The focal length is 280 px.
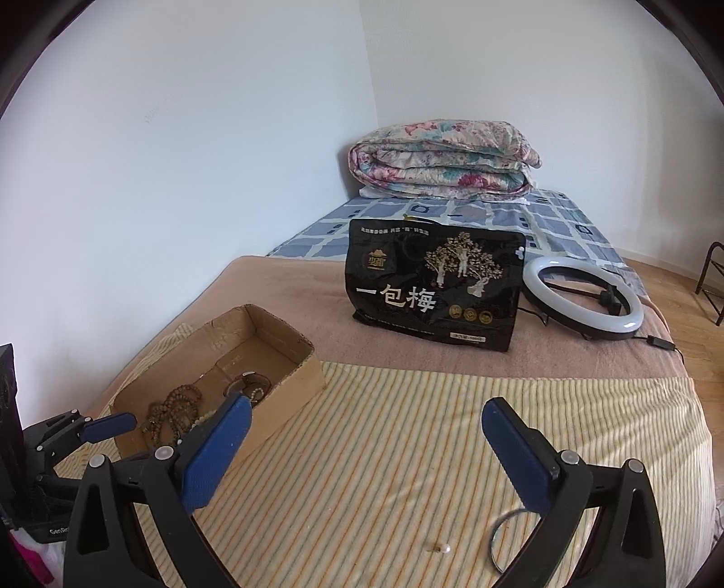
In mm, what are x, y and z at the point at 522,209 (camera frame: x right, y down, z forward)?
(573, -380, 836)

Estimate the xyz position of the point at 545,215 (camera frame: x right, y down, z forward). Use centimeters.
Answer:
(64.9, -35.2, 79.6)

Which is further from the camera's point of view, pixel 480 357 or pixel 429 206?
pixel 429 206

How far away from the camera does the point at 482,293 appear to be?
12.28 inches

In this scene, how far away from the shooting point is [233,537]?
178 millimetres

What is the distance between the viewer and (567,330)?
337 mm

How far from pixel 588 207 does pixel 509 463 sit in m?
1.675

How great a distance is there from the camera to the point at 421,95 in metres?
1.103

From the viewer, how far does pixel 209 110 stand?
453mm

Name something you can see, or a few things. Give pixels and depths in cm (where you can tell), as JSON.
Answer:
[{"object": "striped cloth", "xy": [407, 430], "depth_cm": 26.5}, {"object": "small earring", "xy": [441, 548]}]

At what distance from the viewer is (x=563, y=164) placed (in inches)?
40.01

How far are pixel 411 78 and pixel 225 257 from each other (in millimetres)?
1314

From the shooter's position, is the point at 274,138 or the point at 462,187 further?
the point at 462,187

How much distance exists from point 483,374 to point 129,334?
0.625m

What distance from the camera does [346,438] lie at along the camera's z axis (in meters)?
0.265

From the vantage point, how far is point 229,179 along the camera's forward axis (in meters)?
0.582

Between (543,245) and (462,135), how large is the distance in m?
0.516

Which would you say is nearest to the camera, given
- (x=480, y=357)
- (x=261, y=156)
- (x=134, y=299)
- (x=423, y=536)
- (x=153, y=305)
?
(x=423, y=536)
